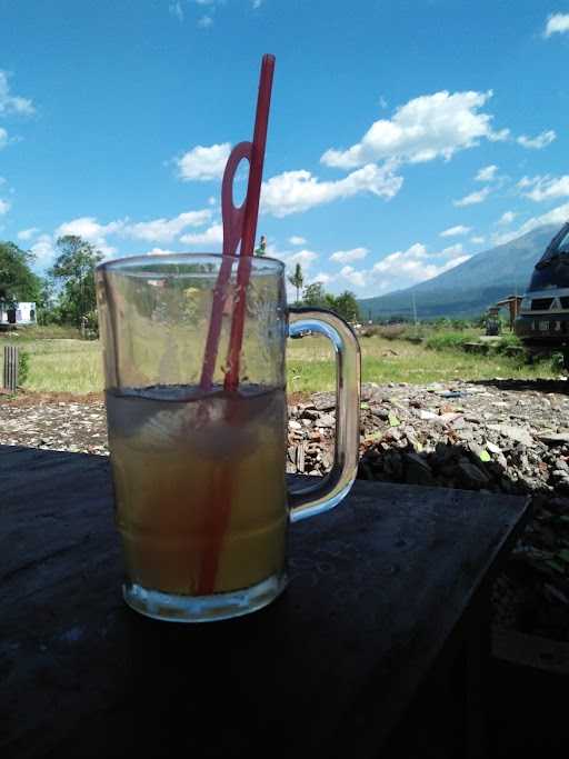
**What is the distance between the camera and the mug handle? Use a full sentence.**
Measured from the camera, the mug handle is 0.37 meters away.

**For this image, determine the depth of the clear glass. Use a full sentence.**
In this image, the depth of the clear glass is roughly 0.35 meters.

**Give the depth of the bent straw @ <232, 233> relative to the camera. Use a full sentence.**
In this image, the depth of the bent straw @ <232, 233> is roughly 0.36 meters.

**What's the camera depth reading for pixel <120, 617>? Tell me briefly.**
Looking through the camera, pixel <120, 617> is about 0.36 meters away.

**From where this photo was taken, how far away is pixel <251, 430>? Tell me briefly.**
Along the camera's viewing axis, pixel <251, 430> is 0.36 meters out.

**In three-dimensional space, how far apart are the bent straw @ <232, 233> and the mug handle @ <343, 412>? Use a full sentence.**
The vector from the bent straw @ <232, 233> to the mug handle @ <343, 412> has a length of 0.08 meters.

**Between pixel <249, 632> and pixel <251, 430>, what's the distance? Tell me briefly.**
The Euclidean distance from pixel <249, 632> to pixel <251, 430> measures 0.07 meters.

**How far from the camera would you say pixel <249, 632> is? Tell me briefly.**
Looking through the camera, pixel <249, 632> is about 0.35 meters away.

